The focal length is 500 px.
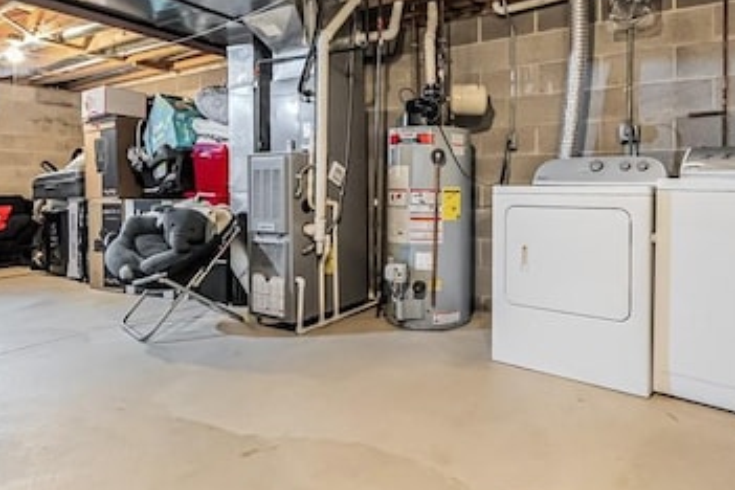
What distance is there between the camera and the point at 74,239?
17.9 ft

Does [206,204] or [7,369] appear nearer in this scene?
[7,369]

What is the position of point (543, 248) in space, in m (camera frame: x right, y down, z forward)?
(0.90, 0.01, 2.46)

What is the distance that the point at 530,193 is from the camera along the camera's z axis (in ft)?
8.23

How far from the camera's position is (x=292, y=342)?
3.15m

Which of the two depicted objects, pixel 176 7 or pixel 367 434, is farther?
pixel 176 7

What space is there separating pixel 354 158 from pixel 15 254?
15.0ft

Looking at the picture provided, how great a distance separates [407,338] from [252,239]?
47.0 inches

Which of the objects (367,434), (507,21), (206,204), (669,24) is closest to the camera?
(367,434)

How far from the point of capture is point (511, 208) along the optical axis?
2591 mm

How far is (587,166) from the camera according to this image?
266 centimetres

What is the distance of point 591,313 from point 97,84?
712cm

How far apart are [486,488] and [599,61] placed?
8.58ft

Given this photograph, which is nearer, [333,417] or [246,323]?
[333,417]

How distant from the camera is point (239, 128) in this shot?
3951 mm

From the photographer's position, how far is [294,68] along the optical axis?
351 cm

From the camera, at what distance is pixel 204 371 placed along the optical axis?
2.71 metres

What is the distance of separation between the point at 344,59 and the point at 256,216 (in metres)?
1.27

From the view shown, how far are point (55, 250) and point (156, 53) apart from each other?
234 cm

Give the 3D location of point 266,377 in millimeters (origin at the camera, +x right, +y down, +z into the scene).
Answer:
(-452, 614, 2586)

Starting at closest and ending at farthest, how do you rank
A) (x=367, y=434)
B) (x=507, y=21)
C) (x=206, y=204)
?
(x=367, y=434) → (x=507, y=21) → (x=206, y=204)

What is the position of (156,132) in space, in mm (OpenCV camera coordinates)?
(-1944, -1094, 4941)

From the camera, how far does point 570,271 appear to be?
236 centimetres
